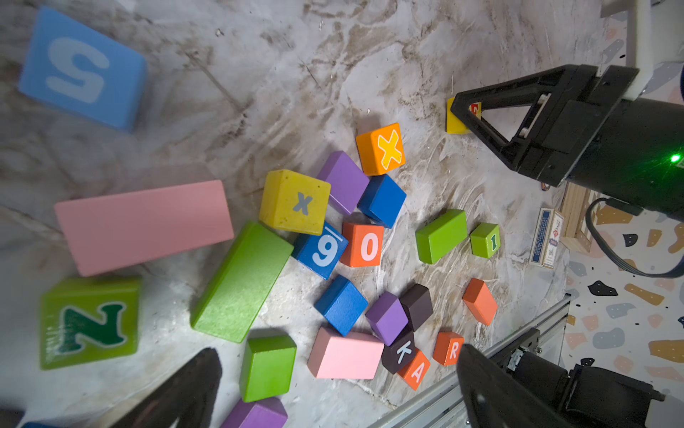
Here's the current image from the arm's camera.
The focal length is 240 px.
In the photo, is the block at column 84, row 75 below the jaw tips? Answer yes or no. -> no
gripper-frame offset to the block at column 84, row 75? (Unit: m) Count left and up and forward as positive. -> 0.097, 0.093, 0.043
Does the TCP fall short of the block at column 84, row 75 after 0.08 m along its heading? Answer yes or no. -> no
